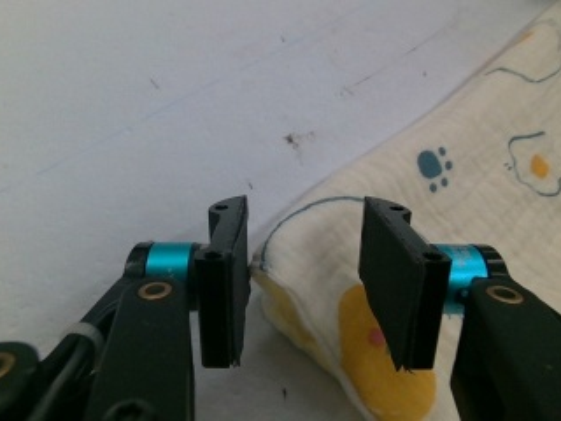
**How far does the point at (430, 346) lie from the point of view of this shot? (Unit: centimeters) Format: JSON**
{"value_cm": 8}

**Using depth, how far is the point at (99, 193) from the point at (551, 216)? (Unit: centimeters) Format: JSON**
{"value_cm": 17}

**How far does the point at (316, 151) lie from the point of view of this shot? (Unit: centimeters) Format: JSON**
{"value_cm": 15}

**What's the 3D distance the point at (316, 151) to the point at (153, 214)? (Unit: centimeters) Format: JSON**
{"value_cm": 7}

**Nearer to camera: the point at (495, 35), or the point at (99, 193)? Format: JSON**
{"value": "point at (99, 193)"}

